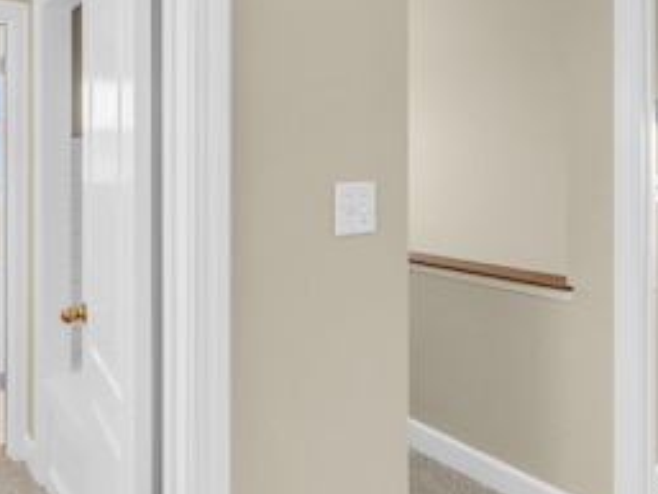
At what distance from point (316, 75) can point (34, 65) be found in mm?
1729

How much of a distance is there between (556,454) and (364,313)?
1399 millimetres

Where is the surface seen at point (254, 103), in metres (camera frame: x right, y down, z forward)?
(-0.15, -0.30, 1.26)

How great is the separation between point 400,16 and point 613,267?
48.4 inches

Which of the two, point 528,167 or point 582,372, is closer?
point 582,372

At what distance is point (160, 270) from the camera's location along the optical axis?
1303 millimetres

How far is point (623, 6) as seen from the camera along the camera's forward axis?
80.4 inches

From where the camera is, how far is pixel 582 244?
2307 mm

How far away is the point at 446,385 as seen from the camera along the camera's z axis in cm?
297

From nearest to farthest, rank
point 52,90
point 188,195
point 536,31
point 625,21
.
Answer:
point 188,195 < point 625,21 < point 52,90 < point 536,31

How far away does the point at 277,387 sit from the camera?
1383 millimetres

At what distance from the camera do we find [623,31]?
2.05m

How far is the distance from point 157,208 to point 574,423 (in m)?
1.82

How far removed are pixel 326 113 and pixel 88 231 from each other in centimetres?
80

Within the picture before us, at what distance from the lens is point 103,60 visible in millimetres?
1534

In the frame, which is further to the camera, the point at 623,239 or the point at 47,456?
the point at 47,456

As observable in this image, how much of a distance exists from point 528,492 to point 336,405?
1483 millimetres

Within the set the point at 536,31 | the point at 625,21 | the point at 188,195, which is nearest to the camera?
the point at 188,195

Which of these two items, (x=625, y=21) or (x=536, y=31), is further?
(x=536, y=31)

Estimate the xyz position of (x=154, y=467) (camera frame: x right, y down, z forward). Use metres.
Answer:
(-0.36, 0.44, 1.37)

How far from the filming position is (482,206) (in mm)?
4192

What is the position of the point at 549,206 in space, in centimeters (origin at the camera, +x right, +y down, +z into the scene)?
(128, -27, 378)

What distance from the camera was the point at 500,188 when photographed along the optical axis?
404cm
